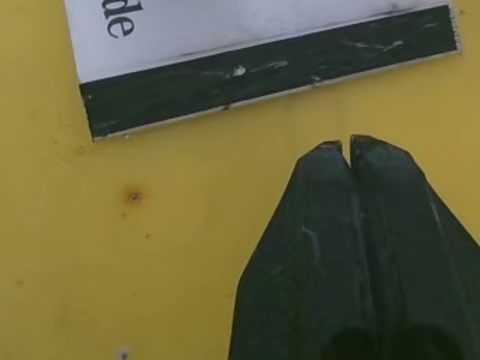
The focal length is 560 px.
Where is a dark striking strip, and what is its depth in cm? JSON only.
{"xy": [150, 96], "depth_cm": 11.4}
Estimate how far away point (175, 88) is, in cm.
11.5
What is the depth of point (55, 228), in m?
0.10
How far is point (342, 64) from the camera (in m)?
0.12
